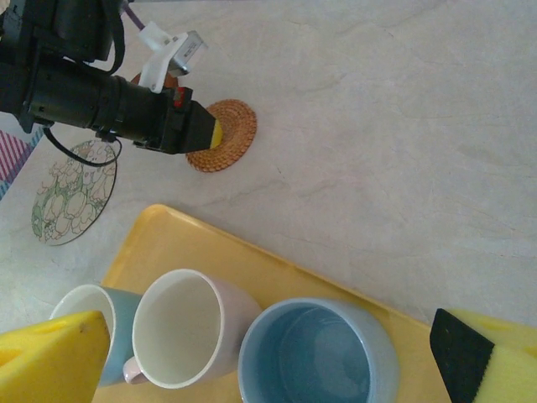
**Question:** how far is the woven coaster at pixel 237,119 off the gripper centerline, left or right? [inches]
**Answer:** That's 1.5 inches left.

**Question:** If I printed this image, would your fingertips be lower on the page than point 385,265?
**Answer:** Yes.

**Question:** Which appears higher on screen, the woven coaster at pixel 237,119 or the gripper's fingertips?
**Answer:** In the image, the woven coaster at pixel 237,119 appears higher than the gripper's fingertips.

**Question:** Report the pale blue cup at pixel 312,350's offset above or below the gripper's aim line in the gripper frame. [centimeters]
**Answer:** The gripper should go 16.7 centimeters down.

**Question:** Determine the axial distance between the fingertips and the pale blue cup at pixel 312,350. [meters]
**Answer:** Close to 0.130 meters.

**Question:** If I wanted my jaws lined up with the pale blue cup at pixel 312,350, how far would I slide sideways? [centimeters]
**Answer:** 3.9 centimeters right, roughly.

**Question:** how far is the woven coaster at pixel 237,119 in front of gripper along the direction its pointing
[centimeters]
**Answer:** Roughly 35.3 centimeters ahead of the tips.

